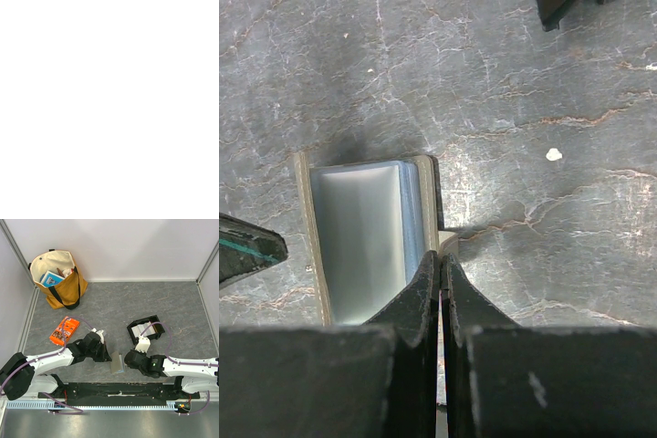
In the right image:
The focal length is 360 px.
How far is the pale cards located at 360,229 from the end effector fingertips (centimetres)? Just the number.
7.1
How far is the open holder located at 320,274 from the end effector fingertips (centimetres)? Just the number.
10.2
